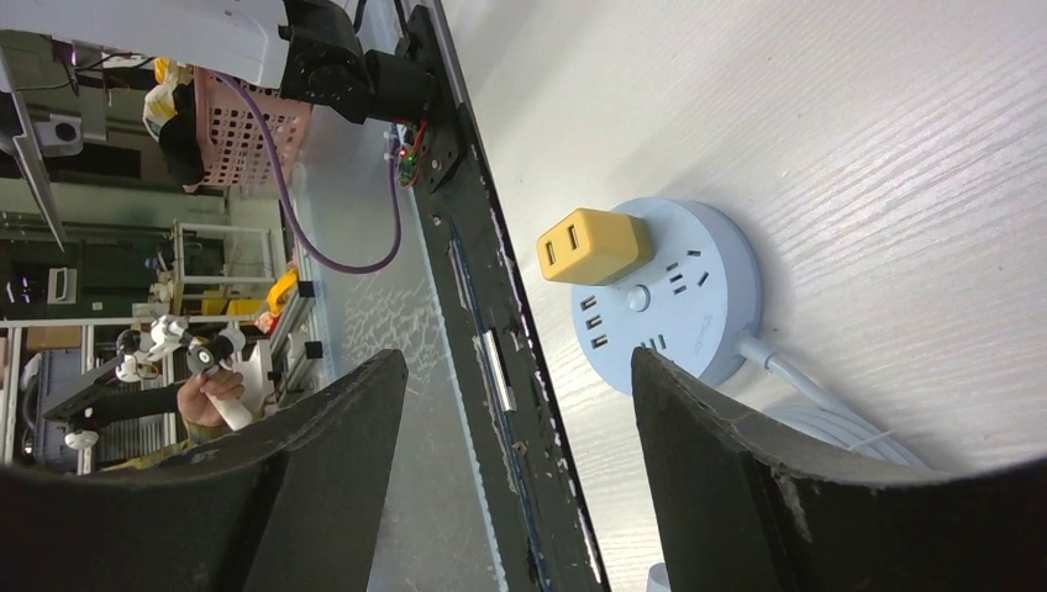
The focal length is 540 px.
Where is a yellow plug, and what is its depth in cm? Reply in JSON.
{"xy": [590, 244], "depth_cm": 25.0}
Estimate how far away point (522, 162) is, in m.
0.417
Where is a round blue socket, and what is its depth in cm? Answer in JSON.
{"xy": [673, 296], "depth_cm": 26.7}
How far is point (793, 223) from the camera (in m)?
0.247
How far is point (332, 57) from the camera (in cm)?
43.4
